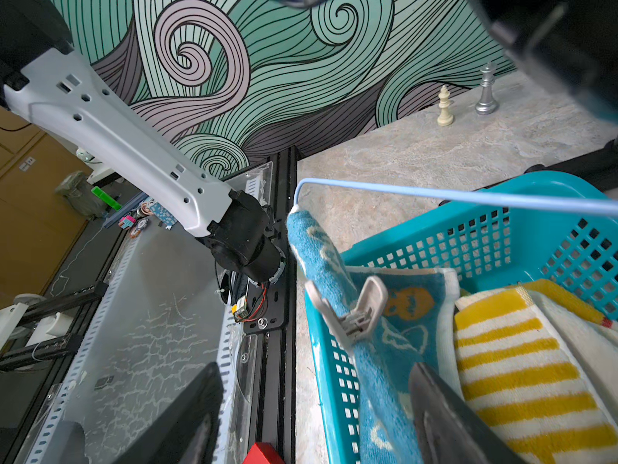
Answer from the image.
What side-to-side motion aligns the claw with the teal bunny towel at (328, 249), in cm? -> About 1.1 centimeters right, I think.
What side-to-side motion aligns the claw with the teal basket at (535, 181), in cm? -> About 20.4 centimeters right, I think.
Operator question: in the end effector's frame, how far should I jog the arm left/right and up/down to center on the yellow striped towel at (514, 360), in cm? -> You'd move 14.3 centimeters right and 7.1 centimeters down.
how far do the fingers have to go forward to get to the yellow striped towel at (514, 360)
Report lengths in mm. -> That'd be 64 millimeters.
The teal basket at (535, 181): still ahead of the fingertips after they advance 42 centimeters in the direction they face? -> nope
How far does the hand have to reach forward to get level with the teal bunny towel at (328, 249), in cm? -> 9.1 centimeters.
